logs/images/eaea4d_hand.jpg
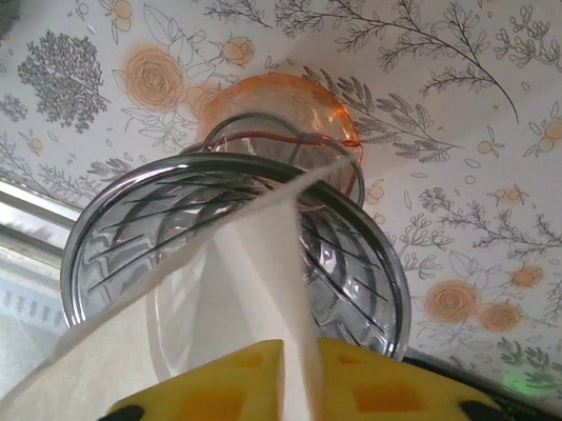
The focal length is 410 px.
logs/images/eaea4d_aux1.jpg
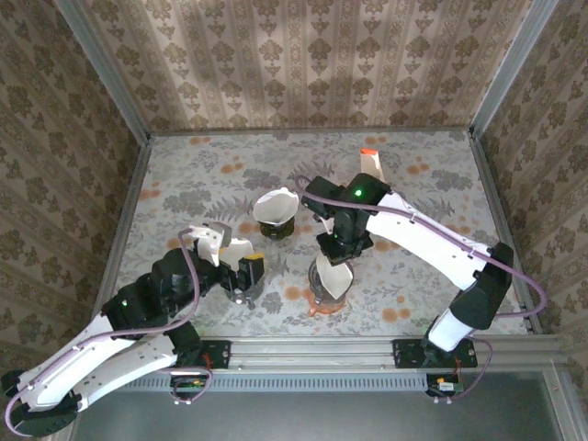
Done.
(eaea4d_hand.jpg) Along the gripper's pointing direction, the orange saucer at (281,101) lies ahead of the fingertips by 18.5 centimeters.
